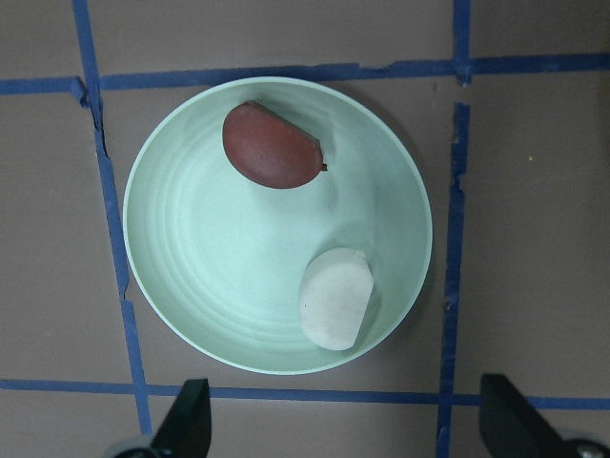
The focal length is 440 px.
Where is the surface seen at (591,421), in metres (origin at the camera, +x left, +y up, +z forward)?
(-0.213, -0.143, 0.330)

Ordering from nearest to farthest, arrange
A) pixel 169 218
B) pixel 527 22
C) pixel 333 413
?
pixel 527 22, pixel 169 218, pixel 333 413

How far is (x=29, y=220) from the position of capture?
1.073ft

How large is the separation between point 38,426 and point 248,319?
22.4 centimetres

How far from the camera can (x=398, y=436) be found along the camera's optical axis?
13.76 inches

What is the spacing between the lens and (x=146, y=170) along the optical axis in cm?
28.6

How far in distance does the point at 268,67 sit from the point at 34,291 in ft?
0.816

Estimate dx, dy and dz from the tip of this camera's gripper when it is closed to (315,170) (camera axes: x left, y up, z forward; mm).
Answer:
(8, 93, 101)

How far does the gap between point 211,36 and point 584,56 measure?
22.9 cm

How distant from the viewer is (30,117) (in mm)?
305

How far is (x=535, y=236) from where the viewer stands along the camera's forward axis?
29.6 cm

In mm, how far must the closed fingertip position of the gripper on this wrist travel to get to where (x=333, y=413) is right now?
209

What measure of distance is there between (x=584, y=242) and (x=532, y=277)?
0.040m

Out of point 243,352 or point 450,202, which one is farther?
point 243,352

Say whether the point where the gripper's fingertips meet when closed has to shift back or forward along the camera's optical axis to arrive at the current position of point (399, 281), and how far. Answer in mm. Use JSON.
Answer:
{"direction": "forward", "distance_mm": 134}

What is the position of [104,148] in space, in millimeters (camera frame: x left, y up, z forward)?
(141, 57, 306)

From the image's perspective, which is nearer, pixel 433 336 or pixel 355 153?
pixel 355 153

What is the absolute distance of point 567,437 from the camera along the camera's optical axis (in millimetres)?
335

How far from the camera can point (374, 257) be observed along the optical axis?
0.304 m

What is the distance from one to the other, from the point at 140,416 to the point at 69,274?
13.2 cm

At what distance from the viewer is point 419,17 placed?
0.266 metres

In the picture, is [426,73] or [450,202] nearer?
[426,73]

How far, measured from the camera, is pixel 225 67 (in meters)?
0.285

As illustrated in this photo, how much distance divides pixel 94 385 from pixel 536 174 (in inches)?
14.56

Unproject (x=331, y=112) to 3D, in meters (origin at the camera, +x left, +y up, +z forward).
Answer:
(-0.015, 0.074, 0.276)

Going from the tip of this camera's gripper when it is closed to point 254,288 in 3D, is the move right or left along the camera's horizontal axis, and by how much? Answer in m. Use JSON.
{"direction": "left", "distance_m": 0.051}

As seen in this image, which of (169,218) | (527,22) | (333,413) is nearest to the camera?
(527,22)
